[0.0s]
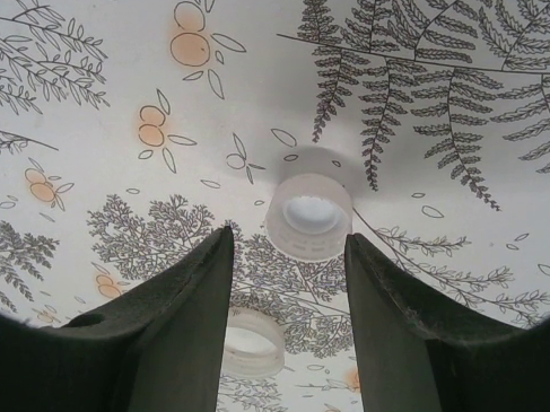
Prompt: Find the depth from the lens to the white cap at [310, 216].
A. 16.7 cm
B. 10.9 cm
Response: A.

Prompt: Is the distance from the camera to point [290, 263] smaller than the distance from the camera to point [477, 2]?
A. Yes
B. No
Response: B.

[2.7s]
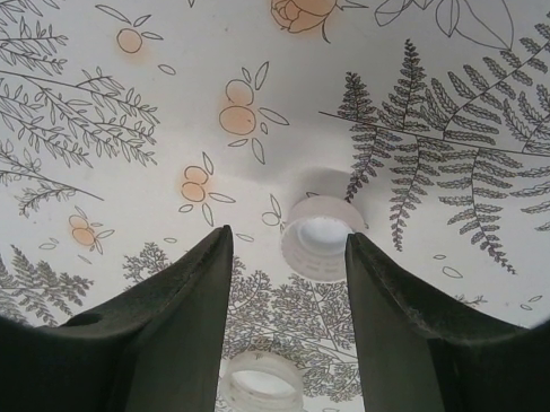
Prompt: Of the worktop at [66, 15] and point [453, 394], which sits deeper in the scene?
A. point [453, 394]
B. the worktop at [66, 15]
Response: B.

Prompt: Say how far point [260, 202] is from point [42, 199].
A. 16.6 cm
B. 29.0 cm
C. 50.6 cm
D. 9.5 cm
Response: D.

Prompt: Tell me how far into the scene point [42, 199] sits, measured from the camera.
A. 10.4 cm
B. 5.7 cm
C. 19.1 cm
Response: C.

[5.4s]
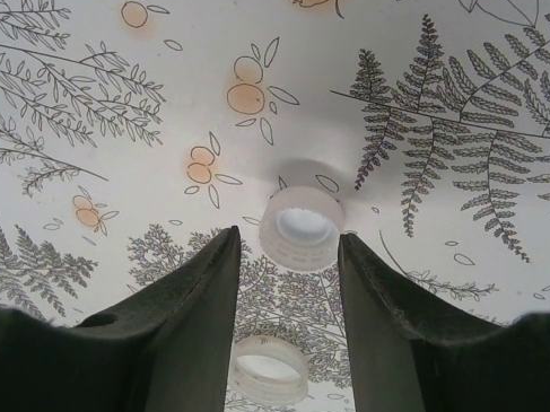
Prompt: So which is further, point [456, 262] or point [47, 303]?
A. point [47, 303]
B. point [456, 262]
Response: A.

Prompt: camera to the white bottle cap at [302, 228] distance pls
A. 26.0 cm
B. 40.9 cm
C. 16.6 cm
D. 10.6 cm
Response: C.

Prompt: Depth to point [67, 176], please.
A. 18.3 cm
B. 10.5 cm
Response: A.

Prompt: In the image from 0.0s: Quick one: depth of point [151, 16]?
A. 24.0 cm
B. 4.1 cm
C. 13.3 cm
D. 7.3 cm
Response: C.

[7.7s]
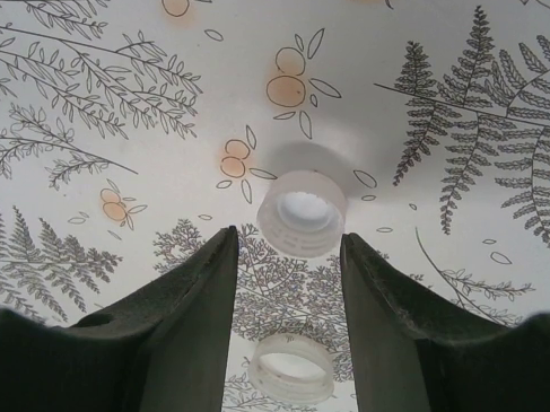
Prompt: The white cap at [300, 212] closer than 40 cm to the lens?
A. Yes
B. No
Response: A.

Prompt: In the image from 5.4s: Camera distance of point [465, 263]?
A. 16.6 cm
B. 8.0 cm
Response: A.

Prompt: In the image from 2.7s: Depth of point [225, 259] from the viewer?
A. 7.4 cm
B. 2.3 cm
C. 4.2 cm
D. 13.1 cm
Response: D.

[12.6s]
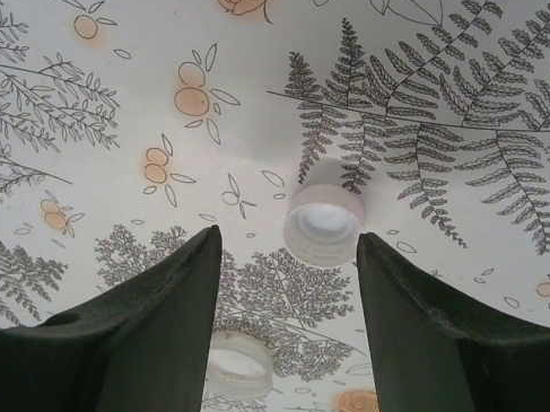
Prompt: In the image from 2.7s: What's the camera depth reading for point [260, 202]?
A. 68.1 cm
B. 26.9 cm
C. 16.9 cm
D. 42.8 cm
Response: C.

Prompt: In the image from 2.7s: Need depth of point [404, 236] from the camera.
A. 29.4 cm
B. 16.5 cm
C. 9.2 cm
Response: B.

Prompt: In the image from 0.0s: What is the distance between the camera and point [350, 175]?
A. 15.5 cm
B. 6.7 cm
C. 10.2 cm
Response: A.

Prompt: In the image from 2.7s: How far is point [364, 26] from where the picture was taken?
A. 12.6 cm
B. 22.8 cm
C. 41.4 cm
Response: A.

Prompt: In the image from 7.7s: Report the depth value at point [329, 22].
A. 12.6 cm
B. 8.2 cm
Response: A.

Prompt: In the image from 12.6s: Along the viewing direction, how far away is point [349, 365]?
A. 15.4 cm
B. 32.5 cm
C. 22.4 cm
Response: C.

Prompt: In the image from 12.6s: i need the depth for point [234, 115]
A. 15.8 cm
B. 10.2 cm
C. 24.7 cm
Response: A.

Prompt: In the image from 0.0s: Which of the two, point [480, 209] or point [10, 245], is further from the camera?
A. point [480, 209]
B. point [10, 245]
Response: B.

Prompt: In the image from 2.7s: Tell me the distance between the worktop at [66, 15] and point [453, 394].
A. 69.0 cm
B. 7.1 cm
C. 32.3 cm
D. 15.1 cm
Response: D.

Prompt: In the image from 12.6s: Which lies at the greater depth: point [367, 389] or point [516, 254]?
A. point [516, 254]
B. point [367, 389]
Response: B.

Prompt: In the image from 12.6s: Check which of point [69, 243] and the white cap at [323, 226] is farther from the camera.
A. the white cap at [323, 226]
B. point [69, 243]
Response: B.

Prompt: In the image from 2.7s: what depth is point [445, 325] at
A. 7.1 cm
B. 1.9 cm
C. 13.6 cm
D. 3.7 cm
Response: A.

